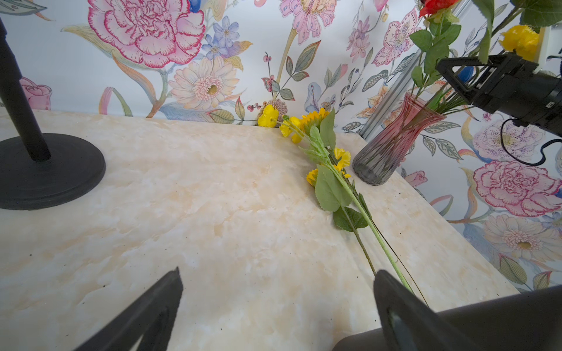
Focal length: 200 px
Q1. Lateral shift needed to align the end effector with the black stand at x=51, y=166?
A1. The horizontal offset in the image from the tool tip to the black stand at x=51, y=166 is 27.5cm to the left.

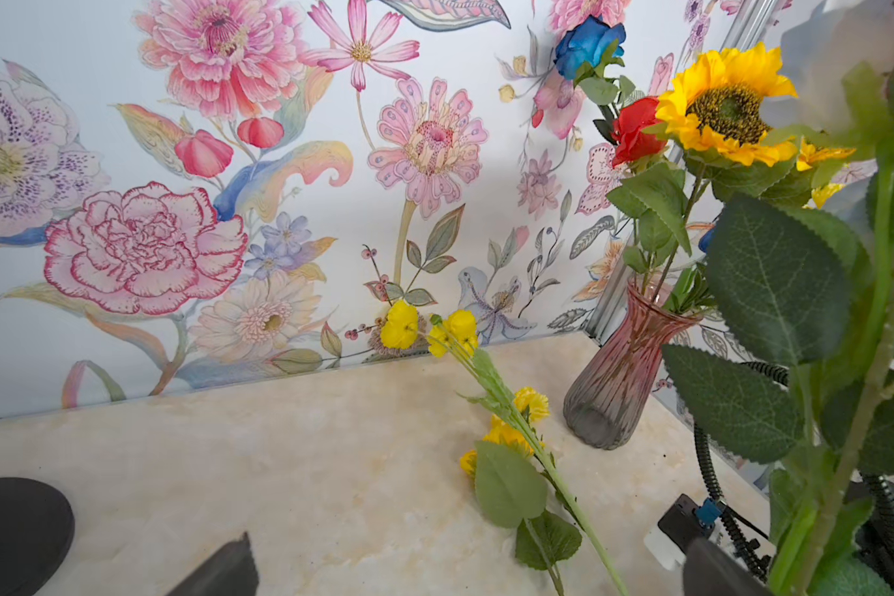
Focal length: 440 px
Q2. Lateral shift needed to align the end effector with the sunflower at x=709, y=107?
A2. The horizontal offset in the image from the tool tip to the sunflower at x=709, y=107 is 16.0cm to the right.

